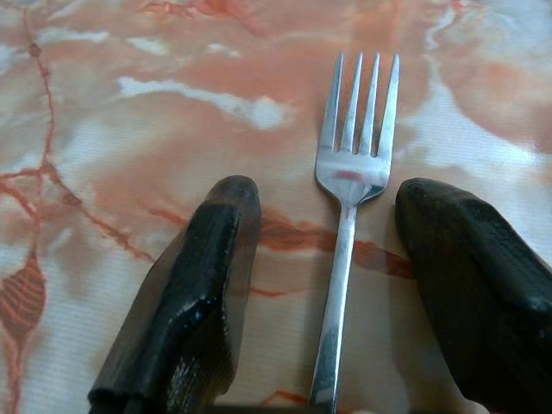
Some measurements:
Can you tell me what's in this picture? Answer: A silver metal fork lies on a surface with a reddish-orange and white marbled pattern, between two black gripper fingers.
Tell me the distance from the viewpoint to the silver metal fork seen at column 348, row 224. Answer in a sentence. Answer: Its depth is about 10.1 centimetres.
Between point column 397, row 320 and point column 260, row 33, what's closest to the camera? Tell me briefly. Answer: Point column 397, row 320, it seems.
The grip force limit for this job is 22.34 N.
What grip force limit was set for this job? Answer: The grip force limit is 22.34 N.
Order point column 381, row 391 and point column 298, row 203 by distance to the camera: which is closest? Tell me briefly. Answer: Looks like point column 381, row 391.
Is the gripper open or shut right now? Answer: The gripper is open, with its two fingers held apart.
